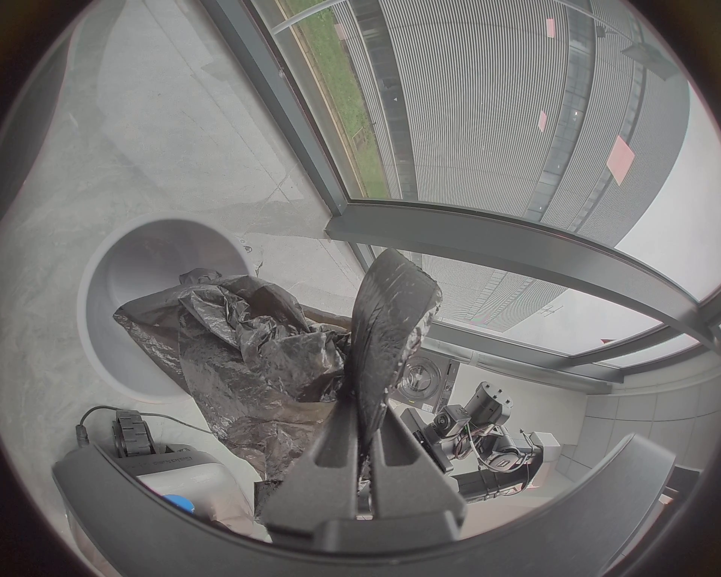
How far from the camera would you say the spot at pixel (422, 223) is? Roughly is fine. 0.61 m, roughly.
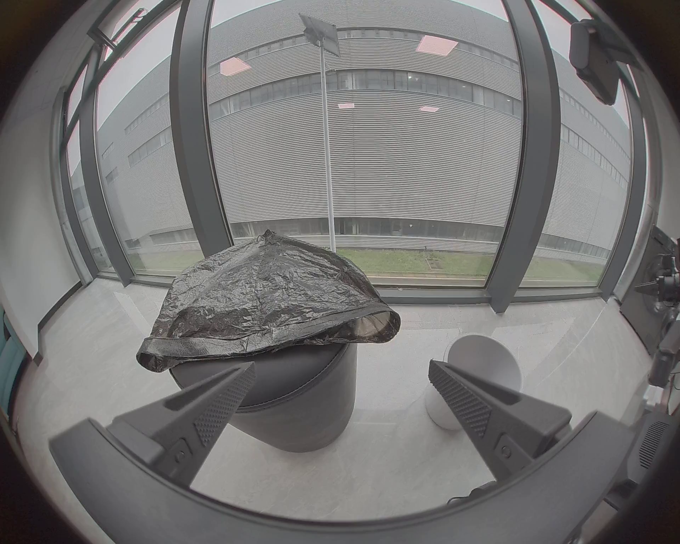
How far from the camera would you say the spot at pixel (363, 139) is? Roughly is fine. 0.59 m, roughly.
